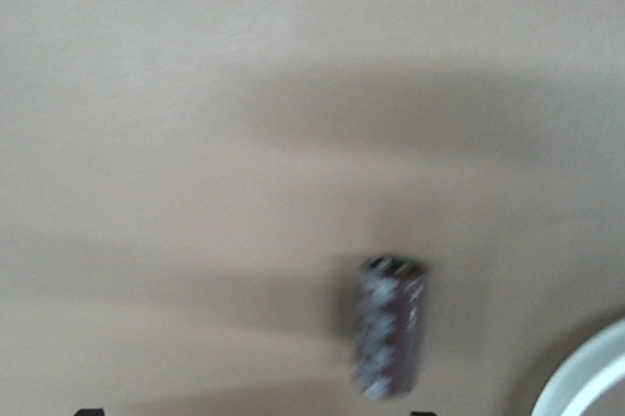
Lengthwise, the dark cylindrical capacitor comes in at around 7 cm.
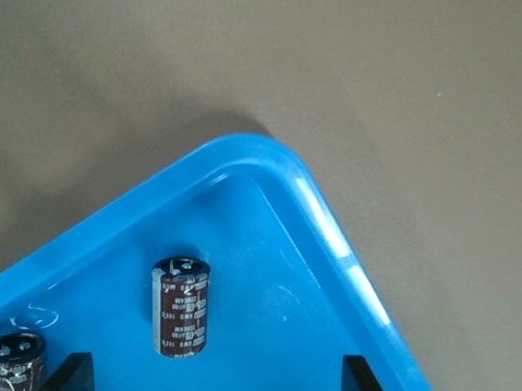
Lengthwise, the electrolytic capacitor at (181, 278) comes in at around 5 cm.
